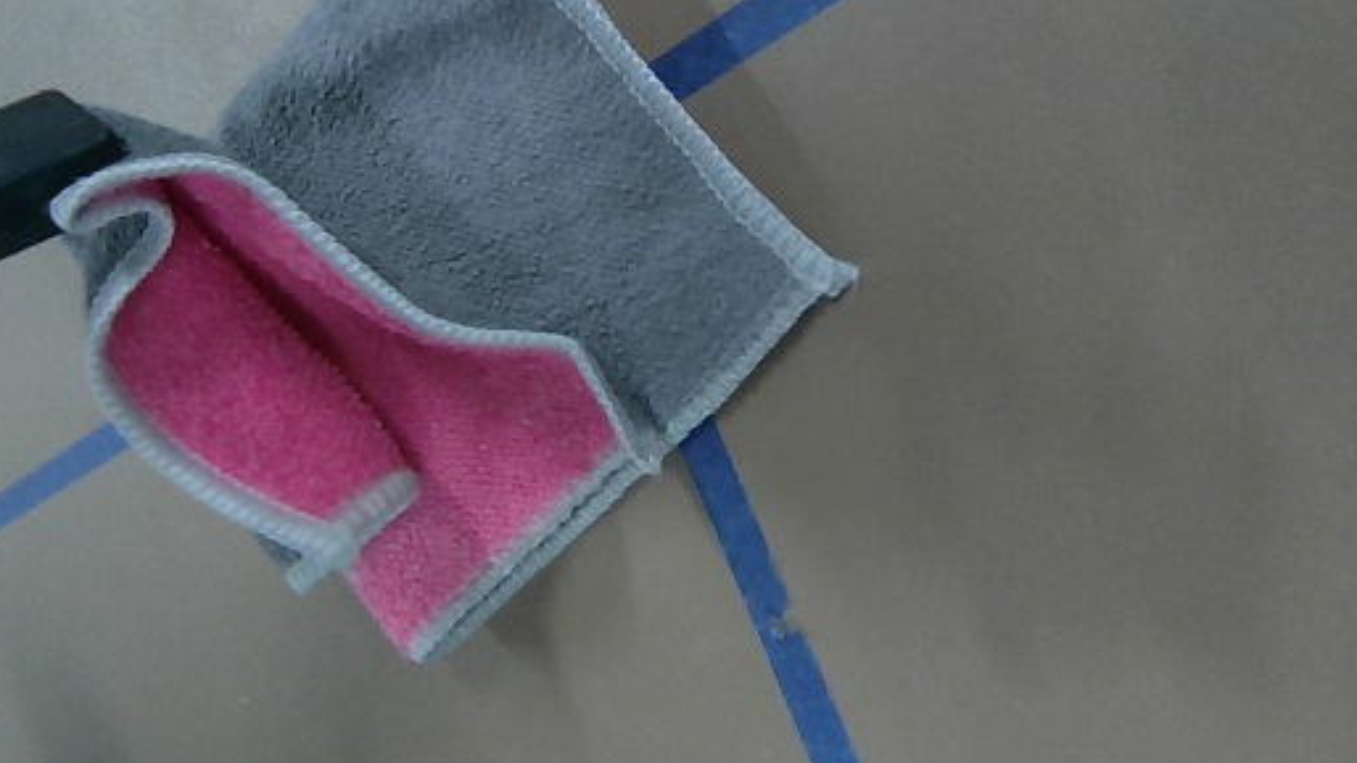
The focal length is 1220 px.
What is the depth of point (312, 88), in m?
0.26
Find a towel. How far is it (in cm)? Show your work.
Pixel: (410, 315)
Endpoints: (170, 476), (647, 75)
Span in the image = sqrt((647 - 170)^2 + (476 - 75)^2) = 623 px
Actual span ≈ 11.6 cm
Distance = focal length * actual span / span in the image = 1220 * 11.6 / 623 = 22.7 cm
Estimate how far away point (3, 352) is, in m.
0.38
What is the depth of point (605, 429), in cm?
23.5
